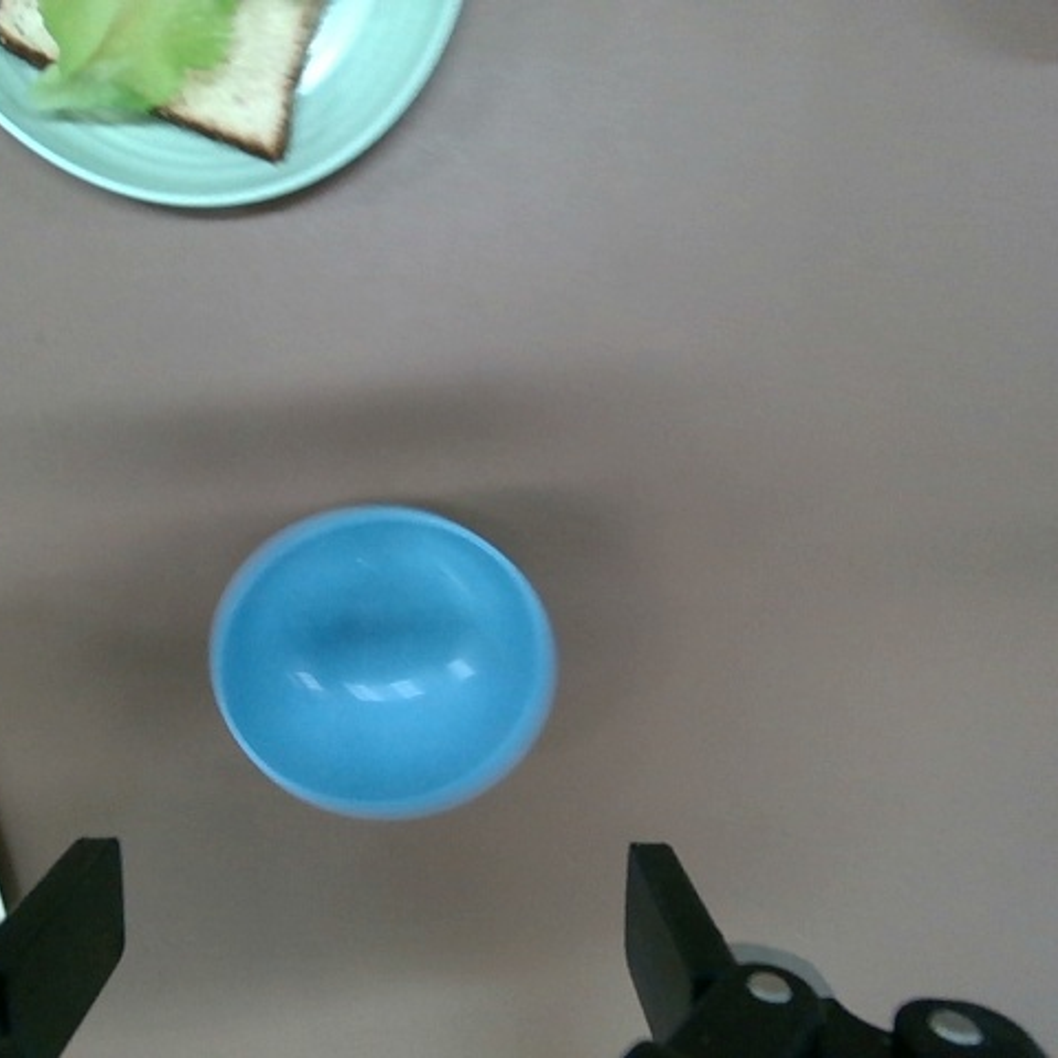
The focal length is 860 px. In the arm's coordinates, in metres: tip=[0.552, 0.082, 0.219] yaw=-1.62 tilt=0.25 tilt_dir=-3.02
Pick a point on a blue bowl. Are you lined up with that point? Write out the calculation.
Blue bowl: pixel (384, 662)
Where the gripper would land: (385, 535)
Error right in the picture ≈ -0.003 m
Error up in the picture ≈ -0.065 m
Picture right, in the arm's axes = (cos(yaw), sin(yaw)) = (cos(-1.62), sin(-1.62)) = (-0.049, -0.999)
Picture up, in the arm's axes = (-sin(yaw), cos(yaw)) = (0.999, -0.049)
Move = error right × picture right + error up × picture up = -0.003 × (-0.049, -0.999) + (-0.065) × (0.999, -0.049) = (-0.065, 0.006) m
Goal = tip + move = (0.552, 0.082) + (-0.065, 0.006) = (0.487, 0.088) m
Length of the move = √((-0.065)² + 0.006²) = 0.065 m
Lined up (within 0.02 m)? 0.065 ≥ 0.02, so no
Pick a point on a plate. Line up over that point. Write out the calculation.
Plate: pixel (373, 54)
Where the gripper would land: (385, 535)
Error right in the picture ≈ 0.002 m
Error up in the picture ≈ 0.178 m
Picture right, in the arm's axes = (cos(yaw), sin(yaw)) = (cos(-1.62), sin(-1.62)) = (-0.049, -0.999)
Picture up, in the arm's axes = (-sin(yaw), cos(yaw)) = (0.999, -0.049)
Move = error right × picture right + error up × picture up = 0.002 × (-0.049, -0.999) + 0.178 × (0.999, -0.049) = (0.178, -0.011) m
Goal = tip + move = (0.552, 0.082) + (0.178, -0.011) = (0.730, 0.071) m
Length of the move = √(0.178² + (-0.011)²) = 0.178 m
Lined up before moving (within 0.02 m)? 0.178 ≥ 0.02, so no
